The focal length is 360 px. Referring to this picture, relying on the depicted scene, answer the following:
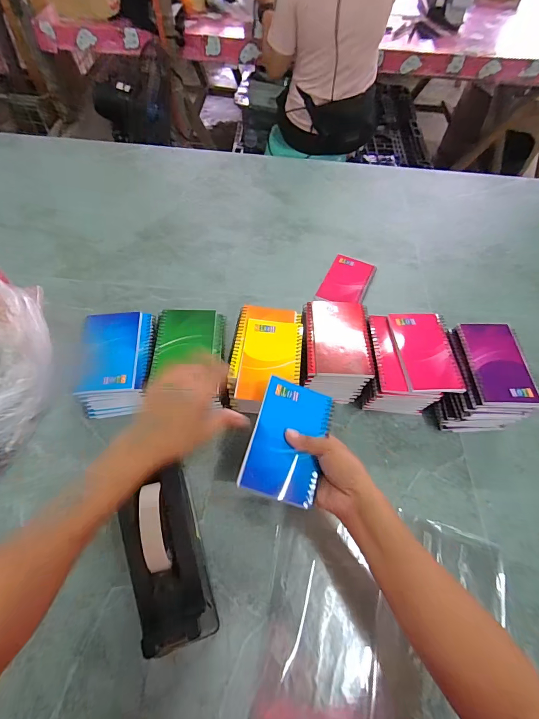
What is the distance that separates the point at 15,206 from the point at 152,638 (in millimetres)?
872

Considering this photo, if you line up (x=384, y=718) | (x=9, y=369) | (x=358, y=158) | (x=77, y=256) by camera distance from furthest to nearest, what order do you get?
(x=358, y=158) > (x=77, y=256) > (x=9, y=369) > (x=384, y=718)

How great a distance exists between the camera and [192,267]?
2.370 ft

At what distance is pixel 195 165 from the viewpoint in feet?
3.038

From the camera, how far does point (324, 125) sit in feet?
4.442

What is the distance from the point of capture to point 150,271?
2.330 ft

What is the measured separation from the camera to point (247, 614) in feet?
1.392

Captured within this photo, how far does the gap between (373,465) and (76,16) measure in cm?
212.2

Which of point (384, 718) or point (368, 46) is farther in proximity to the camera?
point (368, 46)

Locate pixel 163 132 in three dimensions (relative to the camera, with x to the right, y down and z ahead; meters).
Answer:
(-0.467, -1.003, 1.576)

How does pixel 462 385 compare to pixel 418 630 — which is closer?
pixel 418 630

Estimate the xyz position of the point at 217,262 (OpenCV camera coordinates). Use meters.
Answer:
(-0.108, -0.199, 0.731)

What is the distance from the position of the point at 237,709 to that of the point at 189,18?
2.214 m

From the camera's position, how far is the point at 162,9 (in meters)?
1.354

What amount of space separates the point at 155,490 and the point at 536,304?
2.615ft

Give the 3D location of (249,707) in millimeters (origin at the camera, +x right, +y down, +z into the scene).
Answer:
(-21, 373, 383)

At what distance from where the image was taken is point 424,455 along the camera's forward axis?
1.742ft

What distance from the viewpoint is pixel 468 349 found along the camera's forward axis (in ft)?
1.695

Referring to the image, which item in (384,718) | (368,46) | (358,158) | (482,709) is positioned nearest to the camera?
(482,709)

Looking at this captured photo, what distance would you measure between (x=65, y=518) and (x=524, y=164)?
2805 mm

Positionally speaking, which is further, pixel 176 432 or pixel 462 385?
pixel 462 385

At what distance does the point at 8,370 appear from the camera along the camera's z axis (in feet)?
1.568

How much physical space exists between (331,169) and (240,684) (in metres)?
1.041
